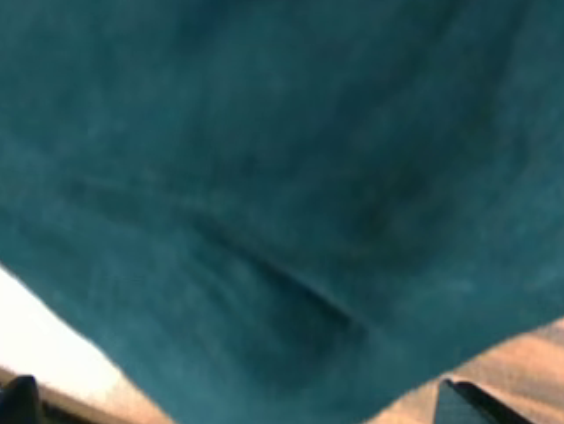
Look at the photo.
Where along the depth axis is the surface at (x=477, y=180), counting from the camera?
roughly 11.4 cm
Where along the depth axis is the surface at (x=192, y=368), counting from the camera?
roughly 16.5 cm
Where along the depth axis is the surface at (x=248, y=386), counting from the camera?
roughly 16.2 cm
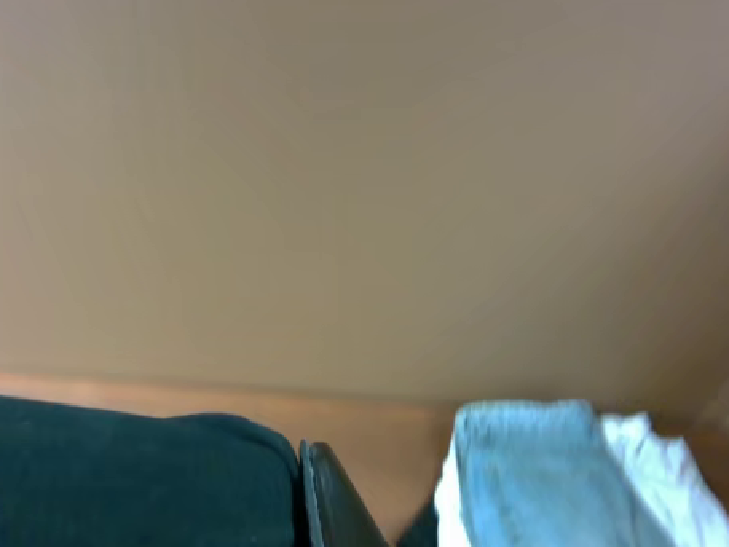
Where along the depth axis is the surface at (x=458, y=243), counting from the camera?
roughly 59.6 cm
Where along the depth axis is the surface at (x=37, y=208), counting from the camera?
roughly 56.1 cm
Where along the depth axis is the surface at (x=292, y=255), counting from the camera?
roughly 60.5 cm
